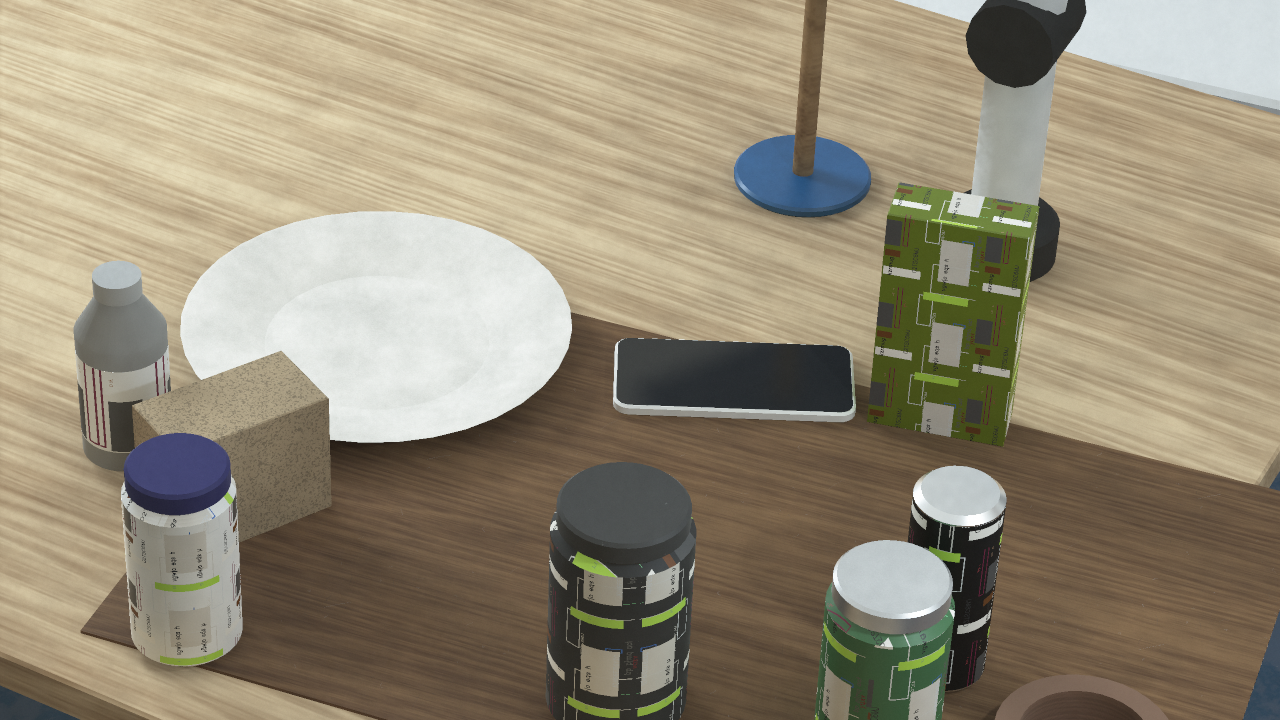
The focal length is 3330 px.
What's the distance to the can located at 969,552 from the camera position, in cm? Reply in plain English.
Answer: 188cm, roughly.
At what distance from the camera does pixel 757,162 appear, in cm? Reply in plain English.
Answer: It's roughly 238cm from the lens.
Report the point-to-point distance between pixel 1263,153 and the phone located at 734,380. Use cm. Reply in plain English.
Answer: I'd say 50cm.
